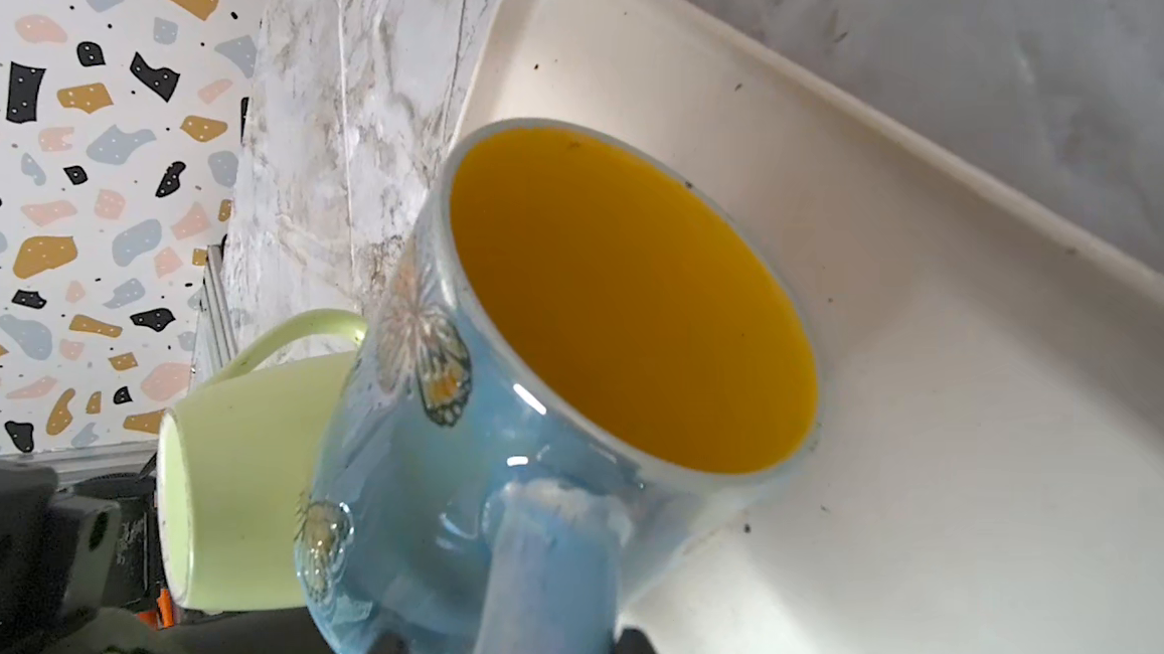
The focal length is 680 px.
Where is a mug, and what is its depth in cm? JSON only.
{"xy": [240, 430], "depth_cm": 20.5}
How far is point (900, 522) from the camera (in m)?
0.132
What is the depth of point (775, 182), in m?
0.156
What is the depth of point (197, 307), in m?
0.784
